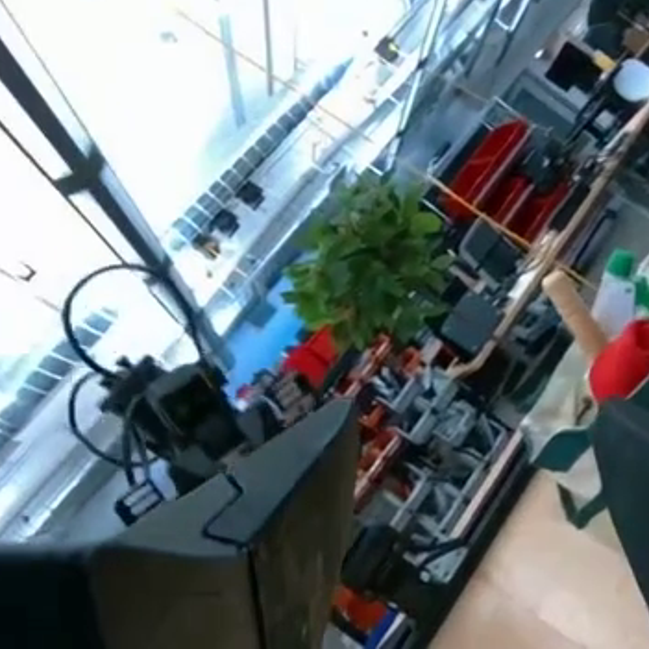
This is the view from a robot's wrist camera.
Operator: Which horizontal direction does the potted plant take toward the wooden tool handle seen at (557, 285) in this image, right or left?
[a] left
[b] right
Robot: [b] right
Operator: Is the potted plant too wide relative to a 10 centimetres gripper opening?
[a] Yes
[b] No
Robot: [a] Yes
Operator: Moving the wooden tool handle so it sits at the potted plant: farther from the camera, or closer to the camera?
[a] closer
[b] farther
Robot: [b] farther
